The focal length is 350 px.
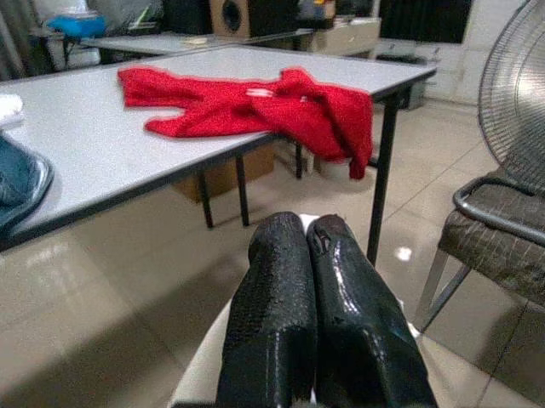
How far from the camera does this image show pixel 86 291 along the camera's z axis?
110.5cm

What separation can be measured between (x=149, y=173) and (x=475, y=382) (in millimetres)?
906

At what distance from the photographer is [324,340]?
0.197 feet

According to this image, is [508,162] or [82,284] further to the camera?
[82,284]

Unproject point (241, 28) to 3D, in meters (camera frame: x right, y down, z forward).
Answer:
(-0.109, -0.596, 1.173)

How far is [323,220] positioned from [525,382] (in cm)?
104.5

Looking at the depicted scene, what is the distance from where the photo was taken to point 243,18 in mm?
1150

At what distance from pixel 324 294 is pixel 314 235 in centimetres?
1.8

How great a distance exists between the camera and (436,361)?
0.872 meters

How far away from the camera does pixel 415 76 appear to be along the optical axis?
652 millimetres

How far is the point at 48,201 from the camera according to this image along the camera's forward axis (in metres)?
0.312

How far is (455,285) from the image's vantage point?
105.2 centimetres

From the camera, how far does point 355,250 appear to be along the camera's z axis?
73 mm

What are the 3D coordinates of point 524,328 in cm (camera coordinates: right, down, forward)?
(69.0, 34.5, 94.6)

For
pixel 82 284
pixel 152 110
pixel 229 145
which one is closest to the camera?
pixel 229 145

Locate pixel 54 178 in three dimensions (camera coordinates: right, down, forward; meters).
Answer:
(-0.224, -0.025, 0.352)

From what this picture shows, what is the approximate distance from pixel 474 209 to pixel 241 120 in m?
0.542

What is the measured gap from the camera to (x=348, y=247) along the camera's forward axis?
0.234 feet

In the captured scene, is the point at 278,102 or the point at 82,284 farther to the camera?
the point at 82,284

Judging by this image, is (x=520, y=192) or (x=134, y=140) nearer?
(x=134, y=140)

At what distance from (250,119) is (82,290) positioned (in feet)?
3.161

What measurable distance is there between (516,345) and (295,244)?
1110 millimetres

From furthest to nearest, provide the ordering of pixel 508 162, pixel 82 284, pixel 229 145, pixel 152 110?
pixel 82 284
pixel 508 162
pixel 152 110
pixel 229 145
